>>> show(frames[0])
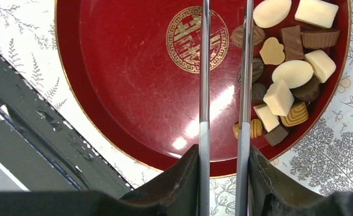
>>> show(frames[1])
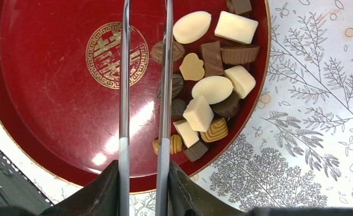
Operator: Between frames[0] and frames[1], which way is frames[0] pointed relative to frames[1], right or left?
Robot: left
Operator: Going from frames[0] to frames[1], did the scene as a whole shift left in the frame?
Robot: yes
